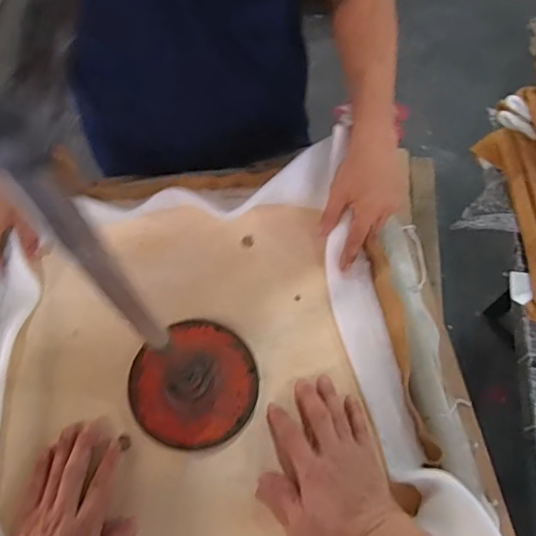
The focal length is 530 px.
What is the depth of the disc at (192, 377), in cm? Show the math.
Opposite edges: (127, 385), (259, 384)
Real span ≈ 14.5 cm
Span in pixels = √((259 − 127)² + (385 − 384)²) = 132 px
Distance = focal length × real span / span in pixels = 530 × 14.5 / 132 = 58.2 cm
